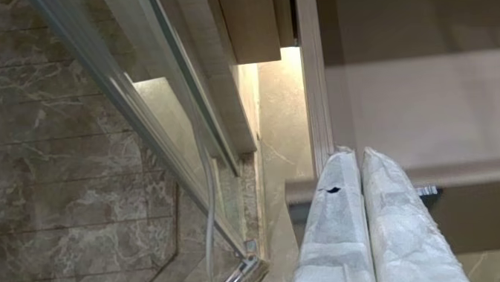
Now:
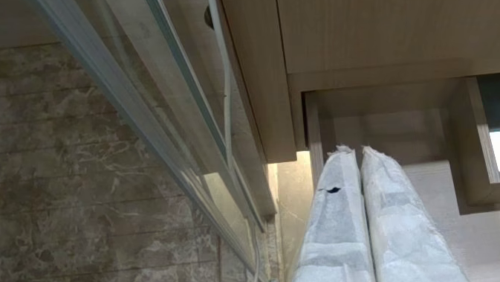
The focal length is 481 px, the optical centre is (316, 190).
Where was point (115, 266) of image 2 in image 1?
[32, 225]
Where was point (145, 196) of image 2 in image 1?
[80, 133]
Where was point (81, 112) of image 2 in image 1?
[0, 28]
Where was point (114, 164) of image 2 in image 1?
[39, 93]
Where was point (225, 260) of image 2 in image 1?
[185, 216]
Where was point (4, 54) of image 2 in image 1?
out of view
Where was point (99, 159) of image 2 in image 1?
[20, 86]
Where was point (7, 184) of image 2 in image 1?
out of view
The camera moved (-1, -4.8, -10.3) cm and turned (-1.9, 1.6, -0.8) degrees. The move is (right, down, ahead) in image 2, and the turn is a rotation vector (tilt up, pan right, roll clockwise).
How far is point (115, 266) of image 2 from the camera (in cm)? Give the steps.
Same point in image 1: (32, 225)
Lens distortion: small
Corrected for the turn = (32, 225) rotated by (1.9, -1.6, 0.8) degrees = (14, 205)
Disparity in x = 14 - 115 = -101 px
Pixels from centre = 14 - 316 = -302 px
Depth = (focal length * move right - pixels from centre * move ahead) / disparity = (481 * (-1) - (-302) * (-10.3)) / (-101) = (-481 - 3110.6) / (-101) = -3591.6 / (-101) = 35.6 cm
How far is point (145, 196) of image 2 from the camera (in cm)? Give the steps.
Same point in image 1: (80, 133)
Lens distortion: small
Corrected for the turn = (80, 133) rotated by (1.9, -1.6, 0.8) degrees = (63, 112)
Disparity in y = 112 - 196 = -84 px
Pixels from centre = 112 - 190 = -78 px
Depth = (focal length * move down - pixels from centre * move ahead) / disparity = (481 * (-4.8) - (-78) * (-10.3)) / (-84) = (-2308.8 - 803.4) / (-84) = -3112.2 / (-84) = 37.0 cm
